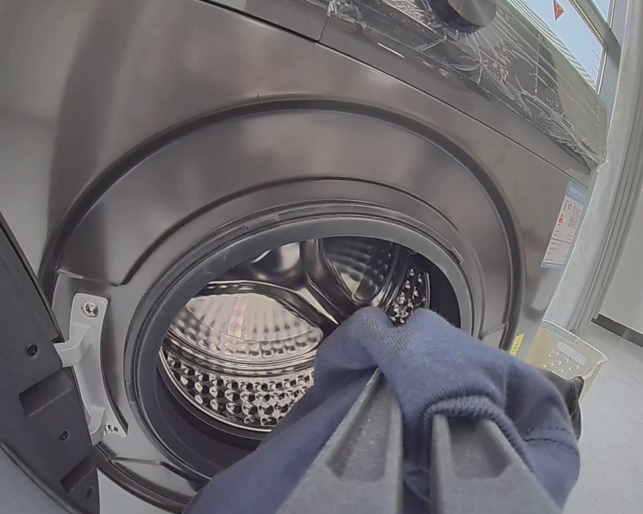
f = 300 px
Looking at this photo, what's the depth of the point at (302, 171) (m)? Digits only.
0.191
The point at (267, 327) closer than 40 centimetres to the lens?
Nope
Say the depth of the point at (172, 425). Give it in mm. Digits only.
256
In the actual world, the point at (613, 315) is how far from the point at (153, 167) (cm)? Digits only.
261.6
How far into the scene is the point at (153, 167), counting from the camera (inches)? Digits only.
6.5
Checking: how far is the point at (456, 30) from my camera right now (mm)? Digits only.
157
